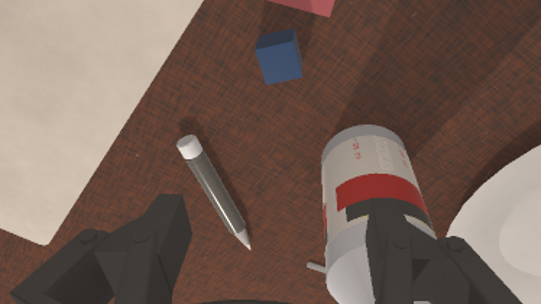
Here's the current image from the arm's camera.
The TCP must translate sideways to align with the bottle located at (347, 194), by 3.5 cm right.
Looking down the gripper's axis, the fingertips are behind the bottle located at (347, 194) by 8.6 cm.
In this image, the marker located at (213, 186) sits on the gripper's left.
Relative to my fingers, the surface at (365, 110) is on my right.
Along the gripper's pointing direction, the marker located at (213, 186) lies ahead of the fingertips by 14.3 cm.
